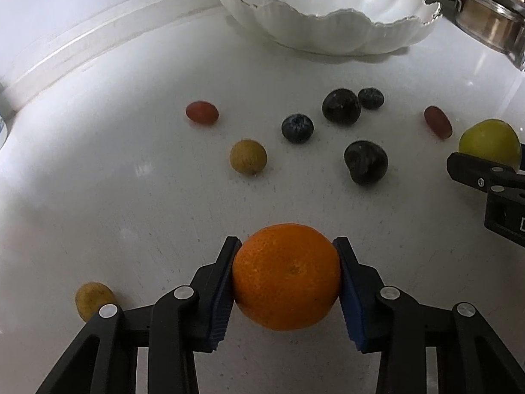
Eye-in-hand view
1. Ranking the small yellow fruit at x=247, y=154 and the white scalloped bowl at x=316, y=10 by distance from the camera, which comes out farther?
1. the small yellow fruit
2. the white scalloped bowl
2
